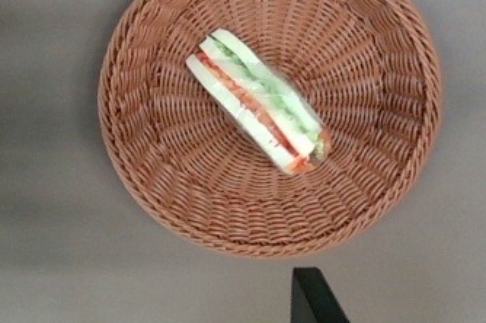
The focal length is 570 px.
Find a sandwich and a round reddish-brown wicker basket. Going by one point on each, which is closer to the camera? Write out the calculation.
Sandwich: at (258, 96), depth ≈ 45.3 cm
Round reddish-brown wicker basket: at (159, 170), depth ≈ 53.8 cm
Comparison: 45.3 < 53.8
Closer: sandwich
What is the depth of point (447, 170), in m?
0.560
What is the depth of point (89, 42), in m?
0.530
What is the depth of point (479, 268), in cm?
59.3
